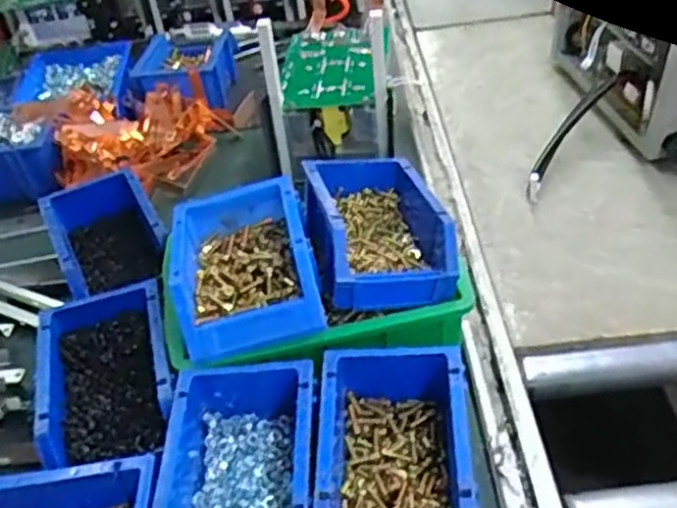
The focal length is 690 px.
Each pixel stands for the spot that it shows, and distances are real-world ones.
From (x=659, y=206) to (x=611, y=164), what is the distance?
0.095 m

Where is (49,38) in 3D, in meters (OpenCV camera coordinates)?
(-0.437, -0.326, 1.047)

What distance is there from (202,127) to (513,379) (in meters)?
0.538

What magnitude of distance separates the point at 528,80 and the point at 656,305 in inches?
18.43

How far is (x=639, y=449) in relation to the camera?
0.883 meters

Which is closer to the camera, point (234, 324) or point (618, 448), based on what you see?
point (234, 324)

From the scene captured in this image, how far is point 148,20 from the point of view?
1.199m

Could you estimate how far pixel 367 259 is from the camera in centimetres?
57.7

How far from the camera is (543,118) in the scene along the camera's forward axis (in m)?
0.919

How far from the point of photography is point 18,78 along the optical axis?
1042mm

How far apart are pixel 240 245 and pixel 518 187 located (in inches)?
14.09

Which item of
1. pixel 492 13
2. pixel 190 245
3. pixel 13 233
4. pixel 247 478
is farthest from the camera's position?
pixel 492 13

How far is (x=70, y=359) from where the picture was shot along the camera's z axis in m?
0.568

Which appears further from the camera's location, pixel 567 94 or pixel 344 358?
pixel 567 94

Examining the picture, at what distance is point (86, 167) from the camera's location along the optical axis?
0.841 m

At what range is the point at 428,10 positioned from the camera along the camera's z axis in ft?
4.051

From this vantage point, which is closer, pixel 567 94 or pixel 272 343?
pixel 272 343

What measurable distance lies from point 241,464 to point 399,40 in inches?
32.49

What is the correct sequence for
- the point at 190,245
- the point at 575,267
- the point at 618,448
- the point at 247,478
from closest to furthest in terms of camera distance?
the point at 247,478, the point at 190,245, the point at 575,267, the point at 618,448

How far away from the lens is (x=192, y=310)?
1.709 feet

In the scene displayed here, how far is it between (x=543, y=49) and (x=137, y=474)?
88.4cm

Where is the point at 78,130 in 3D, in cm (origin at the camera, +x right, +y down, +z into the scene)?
(-30.9, -14.6, 82.3)

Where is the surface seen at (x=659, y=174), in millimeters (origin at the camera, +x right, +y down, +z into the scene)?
(363, -90, 782)
